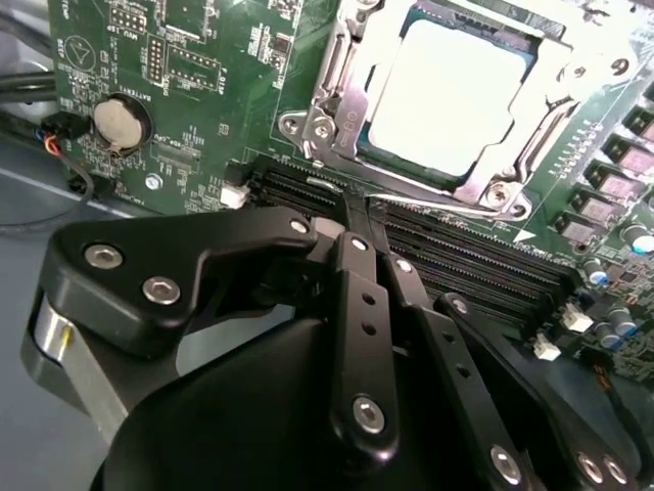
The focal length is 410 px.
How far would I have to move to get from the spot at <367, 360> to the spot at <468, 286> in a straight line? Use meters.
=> roughly 0.121 m
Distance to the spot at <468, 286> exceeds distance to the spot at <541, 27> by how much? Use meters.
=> The spot at <468, 286> sits 0.059 m further back.
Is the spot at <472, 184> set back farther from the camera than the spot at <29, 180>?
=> no
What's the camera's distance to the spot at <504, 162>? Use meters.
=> Looks like 0.142 m.
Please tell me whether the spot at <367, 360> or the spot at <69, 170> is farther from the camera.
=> The spot at <69, 170>, by depth.
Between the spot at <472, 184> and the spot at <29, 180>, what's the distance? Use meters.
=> roughly 0.191 m
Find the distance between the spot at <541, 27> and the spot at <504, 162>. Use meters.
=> About 0.042 m apart.
